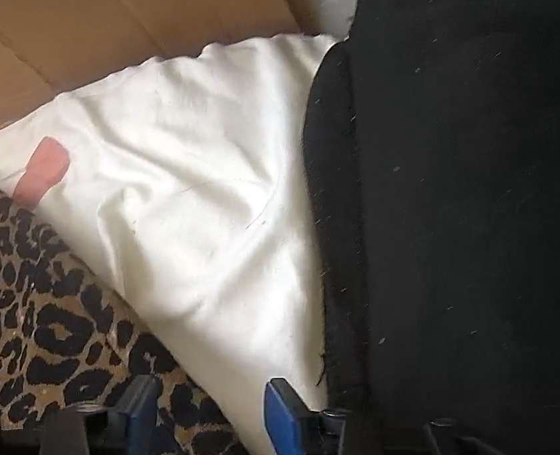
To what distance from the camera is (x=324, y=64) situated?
257 mm

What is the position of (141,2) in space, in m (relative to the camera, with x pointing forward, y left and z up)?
(0.287, 0.085, 0.149)

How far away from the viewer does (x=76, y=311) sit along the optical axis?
0.736ft

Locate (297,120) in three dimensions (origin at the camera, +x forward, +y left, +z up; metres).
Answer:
(0.253, -0.010, 0.056)

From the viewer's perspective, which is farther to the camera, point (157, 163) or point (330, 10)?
point (330, 10)

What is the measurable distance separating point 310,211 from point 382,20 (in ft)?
0.371

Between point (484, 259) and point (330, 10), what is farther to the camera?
point (330, 10)

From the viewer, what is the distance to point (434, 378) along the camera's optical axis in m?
0.147

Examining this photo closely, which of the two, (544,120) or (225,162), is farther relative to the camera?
(225,162)

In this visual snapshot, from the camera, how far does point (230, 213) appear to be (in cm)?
23.6

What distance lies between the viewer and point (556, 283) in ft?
0.456

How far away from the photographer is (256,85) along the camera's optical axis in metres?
0.278

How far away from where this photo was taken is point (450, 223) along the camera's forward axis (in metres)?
0.167

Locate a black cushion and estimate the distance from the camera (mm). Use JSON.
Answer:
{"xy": [557, 218], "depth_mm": 149}

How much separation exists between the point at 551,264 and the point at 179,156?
197mm

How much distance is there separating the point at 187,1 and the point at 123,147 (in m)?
0.104

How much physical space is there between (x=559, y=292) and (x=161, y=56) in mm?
298

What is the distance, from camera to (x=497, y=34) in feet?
0.649
